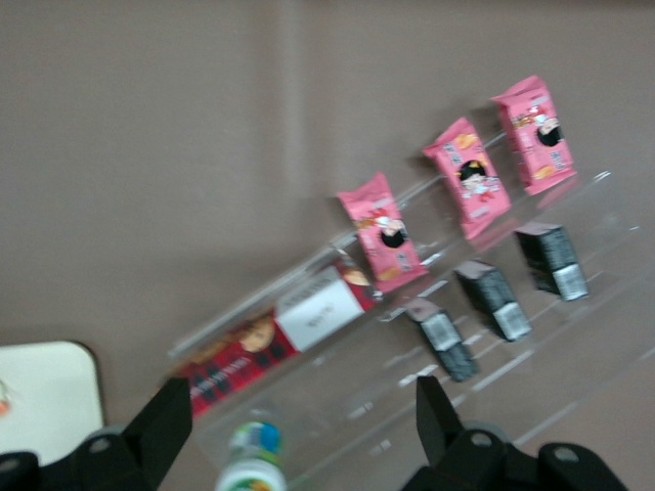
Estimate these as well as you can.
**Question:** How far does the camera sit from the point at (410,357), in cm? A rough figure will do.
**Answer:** about 51 centimetres

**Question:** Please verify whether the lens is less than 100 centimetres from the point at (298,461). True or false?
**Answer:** true

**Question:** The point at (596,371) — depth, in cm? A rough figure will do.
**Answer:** about 53 centimetres

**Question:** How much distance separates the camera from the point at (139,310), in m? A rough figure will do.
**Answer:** about 0.48 metres

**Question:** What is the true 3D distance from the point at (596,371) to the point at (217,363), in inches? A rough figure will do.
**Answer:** about 20 inches

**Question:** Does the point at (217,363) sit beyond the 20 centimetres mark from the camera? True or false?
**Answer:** true

